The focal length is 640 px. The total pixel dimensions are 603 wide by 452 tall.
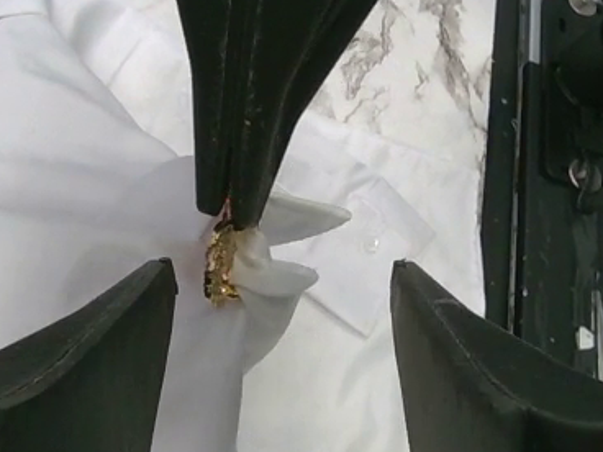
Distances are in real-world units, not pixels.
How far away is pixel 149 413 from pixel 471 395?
0.074 meters

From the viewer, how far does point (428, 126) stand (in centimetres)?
47.8

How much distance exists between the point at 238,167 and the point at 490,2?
1.564ft

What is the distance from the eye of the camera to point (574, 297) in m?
0.466

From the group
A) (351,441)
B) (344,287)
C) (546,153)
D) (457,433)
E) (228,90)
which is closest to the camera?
(457,433)

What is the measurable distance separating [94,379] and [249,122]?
0.195 ft

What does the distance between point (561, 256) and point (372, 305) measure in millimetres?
164

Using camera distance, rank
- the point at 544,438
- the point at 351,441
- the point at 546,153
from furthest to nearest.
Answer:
the point at 546,153 → the point at 351,441 → the point at 544,438

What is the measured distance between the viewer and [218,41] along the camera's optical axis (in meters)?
0.120

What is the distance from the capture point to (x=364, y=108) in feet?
1.527

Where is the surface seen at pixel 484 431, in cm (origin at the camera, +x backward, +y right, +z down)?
(-7.3, 2.1, 2.3)

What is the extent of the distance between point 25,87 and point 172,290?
19.7cm

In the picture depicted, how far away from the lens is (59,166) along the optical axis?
0.284 metres

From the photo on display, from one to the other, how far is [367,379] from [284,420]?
0.058m

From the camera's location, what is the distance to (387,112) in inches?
18.53

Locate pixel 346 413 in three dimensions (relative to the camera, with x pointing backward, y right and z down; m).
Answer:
(-0.382, 0.027, 0.110)

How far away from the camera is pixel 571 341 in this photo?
17.86 inches

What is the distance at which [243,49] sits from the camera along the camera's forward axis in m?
0.121

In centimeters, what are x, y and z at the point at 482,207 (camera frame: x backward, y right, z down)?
(-47.2, 13.4, -1.4)

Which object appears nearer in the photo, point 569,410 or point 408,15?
point 569,410

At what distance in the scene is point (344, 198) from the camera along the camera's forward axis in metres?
0.416

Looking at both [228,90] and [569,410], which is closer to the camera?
[569,410]

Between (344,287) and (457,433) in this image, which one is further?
(344,287)
